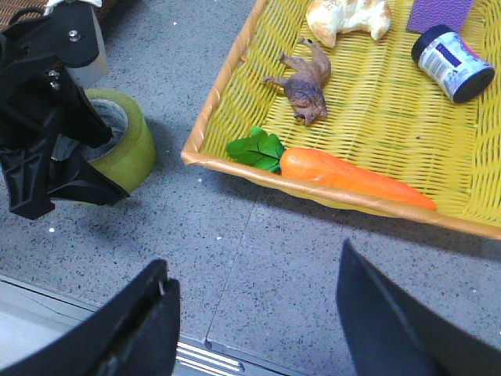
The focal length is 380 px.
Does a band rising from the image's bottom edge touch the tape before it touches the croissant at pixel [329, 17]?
yes
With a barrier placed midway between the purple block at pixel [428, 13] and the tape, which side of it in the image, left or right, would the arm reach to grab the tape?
left
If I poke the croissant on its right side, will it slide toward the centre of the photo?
yes
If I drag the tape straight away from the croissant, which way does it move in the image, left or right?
left
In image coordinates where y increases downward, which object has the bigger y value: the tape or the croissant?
the tape
